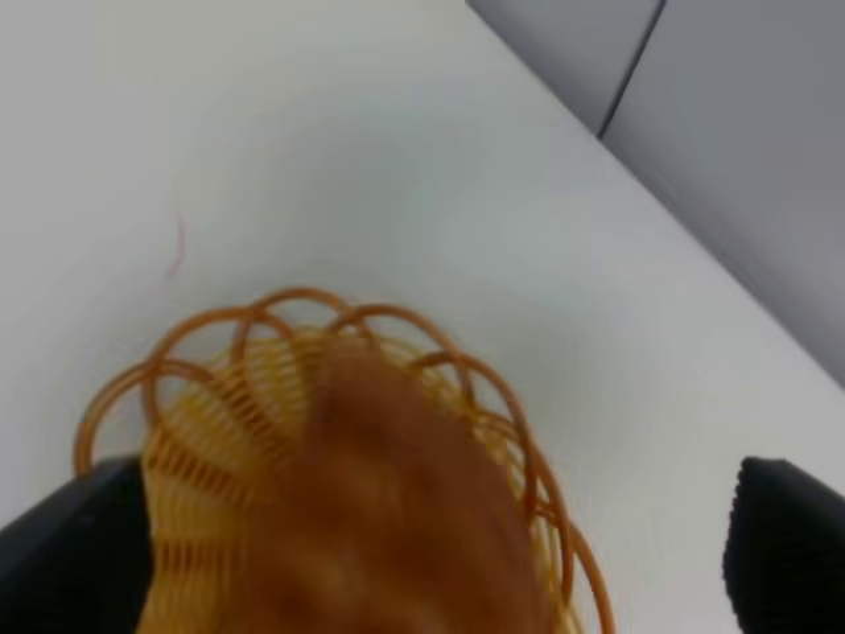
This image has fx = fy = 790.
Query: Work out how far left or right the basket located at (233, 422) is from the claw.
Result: left: 0.06 m
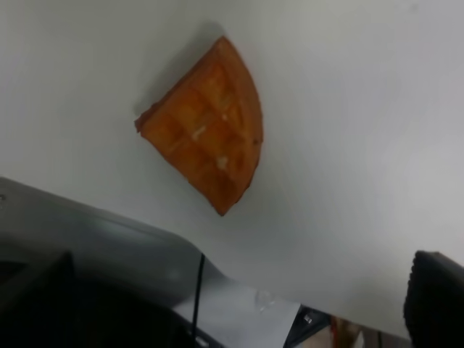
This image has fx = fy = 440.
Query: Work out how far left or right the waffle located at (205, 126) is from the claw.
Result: left: 0.02 m
